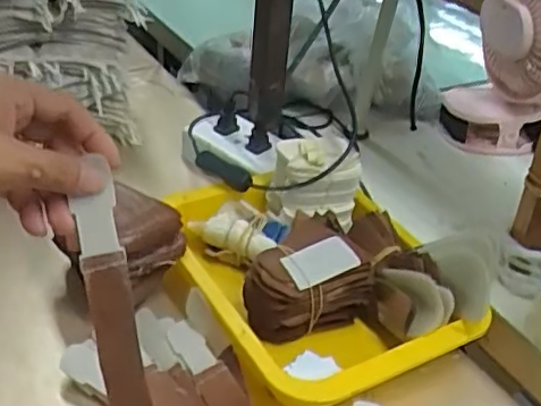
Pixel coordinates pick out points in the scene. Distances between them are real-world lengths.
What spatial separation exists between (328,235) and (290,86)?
0.263 meters

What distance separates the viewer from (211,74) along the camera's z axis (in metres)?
0.835

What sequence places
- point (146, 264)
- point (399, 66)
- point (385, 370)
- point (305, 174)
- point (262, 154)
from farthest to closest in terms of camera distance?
1. point (399, 66)
2. point (262, 154)
3. point (305, 174)
4. point (146, 264)
5. point (385, 370)

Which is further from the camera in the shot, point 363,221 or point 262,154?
point 262,154

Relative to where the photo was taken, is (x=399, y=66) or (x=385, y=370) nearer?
(x=385, y=370)

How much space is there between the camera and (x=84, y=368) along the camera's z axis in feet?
1.562

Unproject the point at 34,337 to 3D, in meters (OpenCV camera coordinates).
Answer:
(-0.178, 0.101, 0.511)

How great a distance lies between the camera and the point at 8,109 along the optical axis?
0.336m

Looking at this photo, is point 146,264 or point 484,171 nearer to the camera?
point 146,264

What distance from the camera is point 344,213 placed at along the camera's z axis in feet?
2.013

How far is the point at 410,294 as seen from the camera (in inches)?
19.98

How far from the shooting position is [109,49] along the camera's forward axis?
2.386ft

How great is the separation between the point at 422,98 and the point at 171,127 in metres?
0.310

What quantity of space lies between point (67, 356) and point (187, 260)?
0.116 m

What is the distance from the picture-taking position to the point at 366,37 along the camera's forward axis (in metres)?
0.760

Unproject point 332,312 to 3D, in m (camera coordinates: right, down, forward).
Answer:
(0.049, 0.085, 0.524)

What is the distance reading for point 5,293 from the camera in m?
0.549

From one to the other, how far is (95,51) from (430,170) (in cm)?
36.9

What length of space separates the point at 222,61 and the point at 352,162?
11.79 inches

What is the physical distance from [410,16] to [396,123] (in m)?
0.148

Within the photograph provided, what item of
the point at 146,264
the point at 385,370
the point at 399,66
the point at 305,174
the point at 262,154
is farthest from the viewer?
the point at 399,66

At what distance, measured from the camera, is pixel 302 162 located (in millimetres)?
598

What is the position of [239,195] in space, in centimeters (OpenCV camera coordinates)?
(-2.8, -0.7, 62.0)
